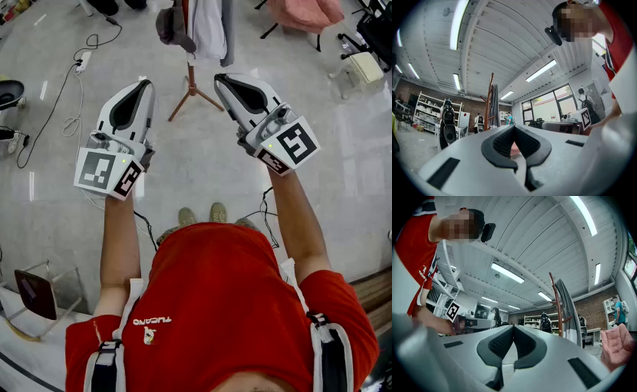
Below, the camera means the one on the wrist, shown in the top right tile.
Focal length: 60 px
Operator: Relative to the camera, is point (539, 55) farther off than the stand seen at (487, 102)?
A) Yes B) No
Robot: A
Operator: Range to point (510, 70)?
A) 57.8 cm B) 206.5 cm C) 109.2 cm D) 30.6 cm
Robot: B
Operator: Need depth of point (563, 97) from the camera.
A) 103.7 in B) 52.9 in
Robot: A
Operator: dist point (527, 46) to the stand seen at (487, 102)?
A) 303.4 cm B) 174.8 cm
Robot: B
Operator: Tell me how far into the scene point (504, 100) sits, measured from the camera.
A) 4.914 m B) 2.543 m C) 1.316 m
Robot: A
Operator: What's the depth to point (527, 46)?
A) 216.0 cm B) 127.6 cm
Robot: B
